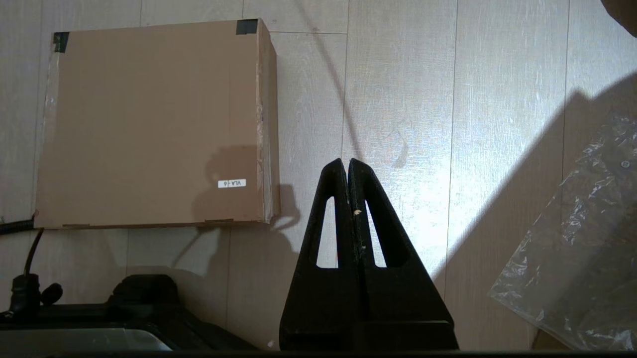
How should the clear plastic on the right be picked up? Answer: Pinch a loose fold gently and lift slowly.
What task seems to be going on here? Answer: It isn't clear, as the gripper is closed and empty above the floor, though it may be about to handle something nearby.
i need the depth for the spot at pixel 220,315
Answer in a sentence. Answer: The spot at pixel 220,315 sits about 605mm away.
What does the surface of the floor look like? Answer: It is pale with a wood-like grain and thin dark lines between the planks.
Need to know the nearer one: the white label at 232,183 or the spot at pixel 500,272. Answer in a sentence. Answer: The white label at 232,183 is closest.
